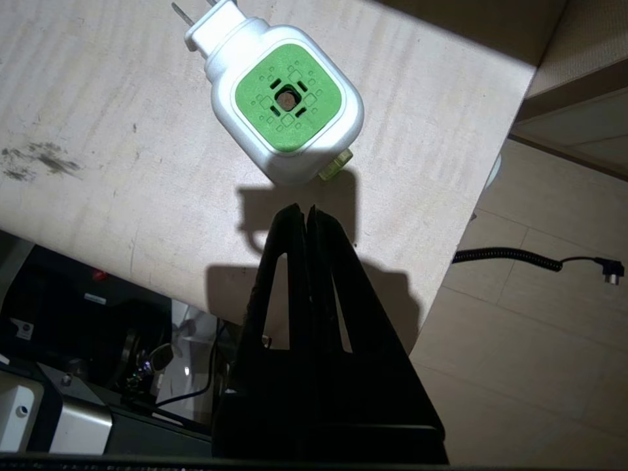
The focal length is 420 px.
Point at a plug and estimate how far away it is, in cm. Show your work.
Pixel: (285, 99)
Edge pixels: (218, 119), (310, 38)
Apparent size = √((310 - 218)² + (119 - 38)²) = 123 px
True size ≈ 4.9 cm
Distance from the camera = focal length · true size / apparent size = 420 · 4.9 / 123 = 16.7 cm
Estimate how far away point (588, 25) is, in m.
0.21
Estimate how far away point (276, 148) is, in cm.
17.2
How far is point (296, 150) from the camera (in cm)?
17.1
